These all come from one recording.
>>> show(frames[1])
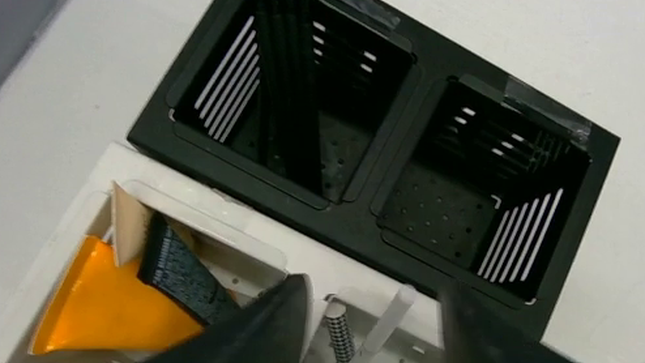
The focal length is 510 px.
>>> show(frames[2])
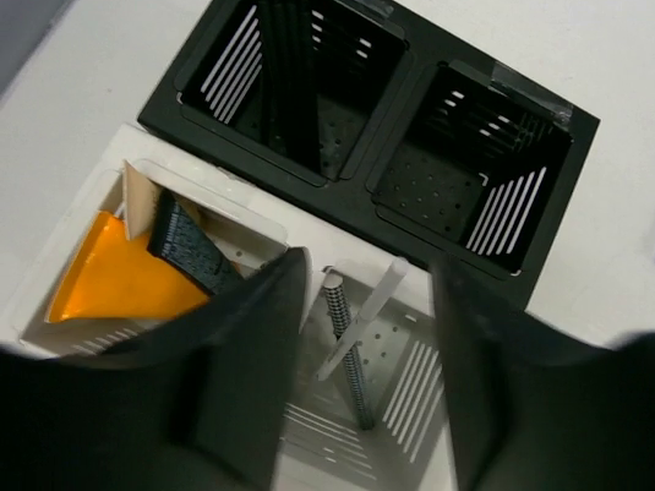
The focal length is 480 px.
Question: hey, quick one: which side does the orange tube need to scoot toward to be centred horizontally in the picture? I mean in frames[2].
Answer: right

